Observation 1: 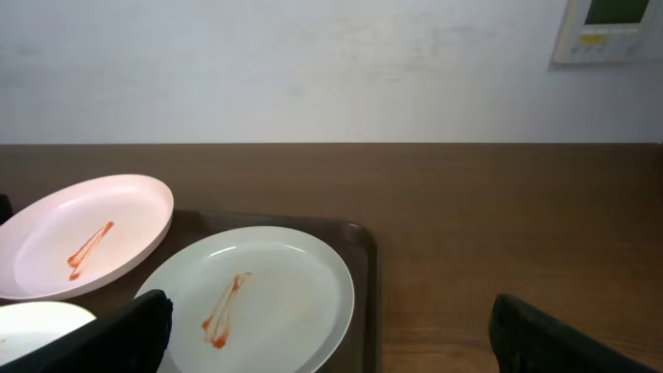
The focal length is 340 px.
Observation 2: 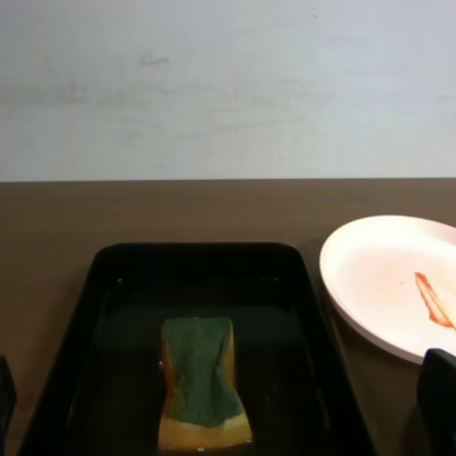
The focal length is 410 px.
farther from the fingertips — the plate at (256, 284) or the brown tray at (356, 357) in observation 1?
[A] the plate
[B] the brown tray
A
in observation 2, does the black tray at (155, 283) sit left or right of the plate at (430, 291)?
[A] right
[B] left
B
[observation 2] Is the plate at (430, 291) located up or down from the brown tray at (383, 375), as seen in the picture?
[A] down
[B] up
B
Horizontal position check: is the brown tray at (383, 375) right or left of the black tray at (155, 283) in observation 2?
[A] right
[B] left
A
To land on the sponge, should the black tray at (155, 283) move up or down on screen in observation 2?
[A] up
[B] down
B
